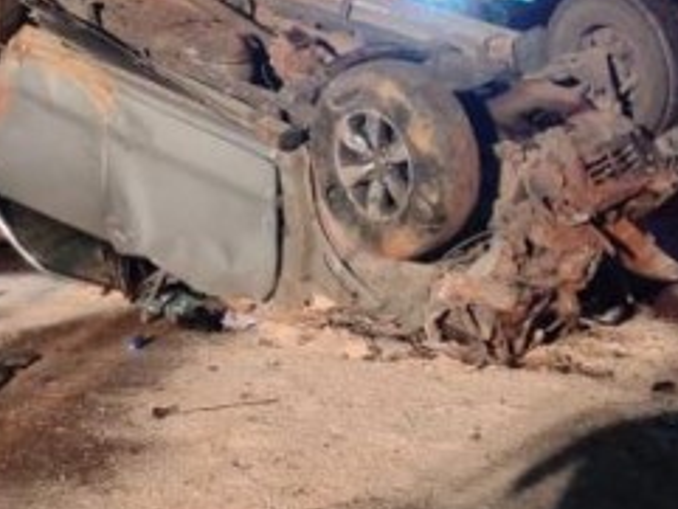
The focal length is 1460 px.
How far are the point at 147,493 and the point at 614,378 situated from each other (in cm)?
216

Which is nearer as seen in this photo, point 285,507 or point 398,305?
point 285,507

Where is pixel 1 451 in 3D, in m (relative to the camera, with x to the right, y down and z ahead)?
(-1.17, 0.68, 5.08)

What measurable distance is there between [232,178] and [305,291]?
56cm

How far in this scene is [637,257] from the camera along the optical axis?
19.4 feet

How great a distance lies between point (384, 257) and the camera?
18.9ft

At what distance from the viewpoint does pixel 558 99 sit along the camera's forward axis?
617 cm

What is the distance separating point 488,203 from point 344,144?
0.60 metres

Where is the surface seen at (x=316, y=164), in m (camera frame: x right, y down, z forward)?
(-0.09, -0.36, 5.87)

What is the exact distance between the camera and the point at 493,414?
18.0 feet

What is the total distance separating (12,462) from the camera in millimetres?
4978

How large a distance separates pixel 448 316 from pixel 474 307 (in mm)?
107

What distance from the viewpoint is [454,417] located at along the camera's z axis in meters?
5.46

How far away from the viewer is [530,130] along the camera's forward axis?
19.4ft

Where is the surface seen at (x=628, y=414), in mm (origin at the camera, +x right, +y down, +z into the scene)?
(1076, 593, 5547)

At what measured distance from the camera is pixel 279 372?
19.4 ft

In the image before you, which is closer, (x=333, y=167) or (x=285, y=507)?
(x=285, y=507)

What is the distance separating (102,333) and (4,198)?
96 cm

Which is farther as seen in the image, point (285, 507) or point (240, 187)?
point (240, 187)

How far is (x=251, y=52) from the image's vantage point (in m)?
6.38

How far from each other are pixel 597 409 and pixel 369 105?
1.44 metres
